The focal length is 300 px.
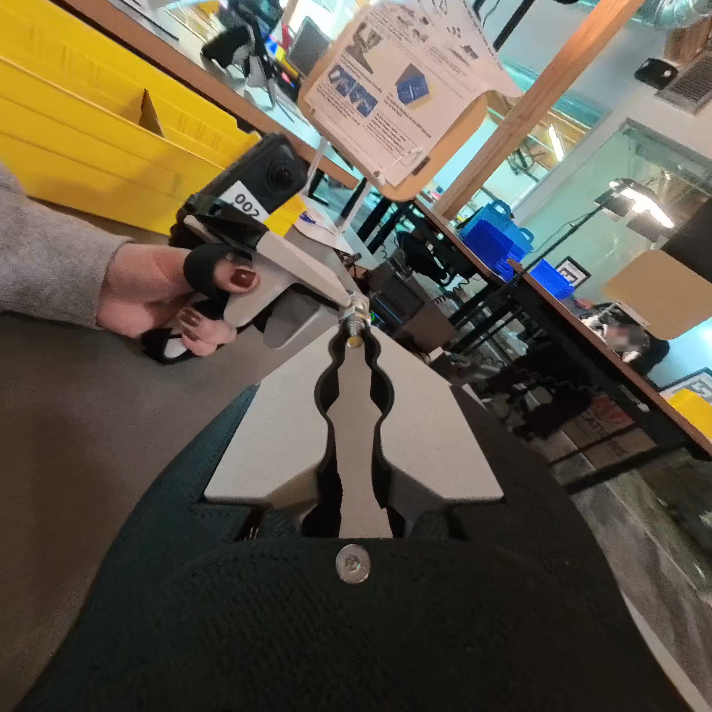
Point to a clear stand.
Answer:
(389, 85)

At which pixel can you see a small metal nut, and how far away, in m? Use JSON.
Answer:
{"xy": [356, 305], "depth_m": 0.161}

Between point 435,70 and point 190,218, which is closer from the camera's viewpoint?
point 190,218

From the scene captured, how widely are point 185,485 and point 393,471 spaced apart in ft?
0.153

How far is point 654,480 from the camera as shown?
3.819 metres

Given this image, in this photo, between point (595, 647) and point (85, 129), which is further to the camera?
point (85, 129)

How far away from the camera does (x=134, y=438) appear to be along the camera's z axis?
19.6 cm

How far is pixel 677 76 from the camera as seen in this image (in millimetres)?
2680

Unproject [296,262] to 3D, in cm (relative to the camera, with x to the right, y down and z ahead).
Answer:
(-3.3, -5.2, 16.6)

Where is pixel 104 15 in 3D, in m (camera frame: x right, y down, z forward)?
(-0.358, -0.485, 0.425)

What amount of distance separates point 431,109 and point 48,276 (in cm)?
63.4

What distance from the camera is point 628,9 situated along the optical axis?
2.013 m

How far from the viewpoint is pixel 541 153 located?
370.5 centimetres

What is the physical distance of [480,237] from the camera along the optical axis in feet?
5.848

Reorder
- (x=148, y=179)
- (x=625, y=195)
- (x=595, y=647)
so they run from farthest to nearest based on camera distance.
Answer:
(x=625, y=195)
(x=148, y=179)
(x=595, y=647)

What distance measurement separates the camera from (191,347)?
0.712ft

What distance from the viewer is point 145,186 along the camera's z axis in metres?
0.290

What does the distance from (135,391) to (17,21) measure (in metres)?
0.408

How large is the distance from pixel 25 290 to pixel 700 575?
4955 millimetres

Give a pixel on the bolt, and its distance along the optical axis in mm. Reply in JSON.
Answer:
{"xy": [354, 331], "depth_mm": 146}
